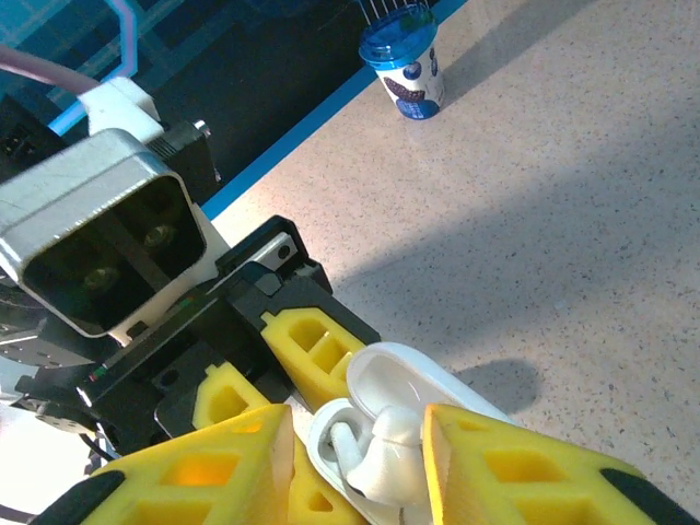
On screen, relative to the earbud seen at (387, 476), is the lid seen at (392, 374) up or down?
Up
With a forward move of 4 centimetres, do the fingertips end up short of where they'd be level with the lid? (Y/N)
N
